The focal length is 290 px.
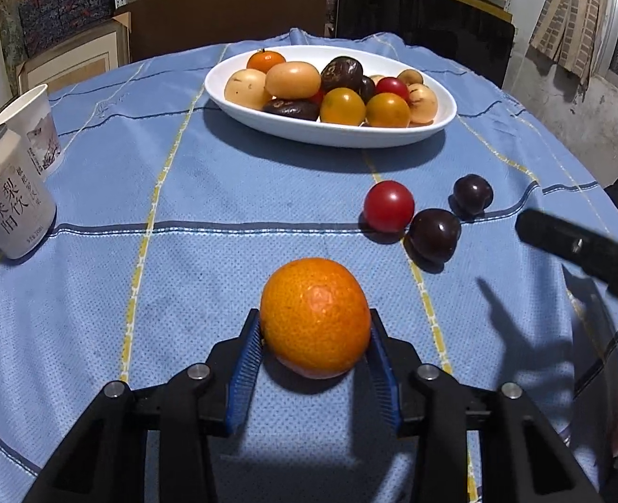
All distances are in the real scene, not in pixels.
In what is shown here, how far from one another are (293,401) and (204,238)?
0.330 feet

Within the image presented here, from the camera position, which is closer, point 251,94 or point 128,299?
point 128,299

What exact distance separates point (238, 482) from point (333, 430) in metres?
0.047

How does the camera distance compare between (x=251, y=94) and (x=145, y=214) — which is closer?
(x=145, y=214)

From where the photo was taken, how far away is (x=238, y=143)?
0.219 meters

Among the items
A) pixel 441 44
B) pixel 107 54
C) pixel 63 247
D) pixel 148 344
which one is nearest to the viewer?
pixel 148 344

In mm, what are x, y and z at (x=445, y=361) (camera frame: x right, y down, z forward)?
(68, 55, 125)

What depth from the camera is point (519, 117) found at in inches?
12.46

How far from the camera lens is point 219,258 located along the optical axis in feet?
0.498

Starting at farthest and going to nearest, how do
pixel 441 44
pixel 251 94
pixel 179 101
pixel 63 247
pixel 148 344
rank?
pixel 441 44 > pixel 179 101 > pixel 251 94 > pixel 63 247 > pixel 148 344

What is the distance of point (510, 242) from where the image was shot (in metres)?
0.175

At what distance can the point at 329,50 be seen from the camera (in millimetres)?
325

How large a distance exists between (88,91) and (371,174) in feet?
1.635

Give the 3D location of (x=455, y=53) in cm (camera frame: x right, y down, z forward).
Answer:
(93.6, -126.2, 135.5)

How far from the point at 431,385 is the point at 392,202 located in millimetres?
106

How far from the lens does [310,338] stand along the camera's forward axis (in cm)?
8.9

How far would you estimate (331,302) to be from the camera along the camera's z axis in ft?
0.301

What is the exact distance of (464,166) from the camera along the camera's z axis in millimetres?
227

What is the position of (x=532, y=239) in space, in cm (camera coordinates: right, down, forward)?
(10.9, -0.5, 11.1)

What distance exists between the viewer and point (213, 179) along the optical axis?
19.0 cm

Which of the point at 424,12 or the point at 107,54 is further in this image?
the point at 424,12

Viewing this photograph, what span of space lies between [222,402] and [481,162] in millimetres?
285

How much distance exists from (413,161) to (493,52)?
1547mm
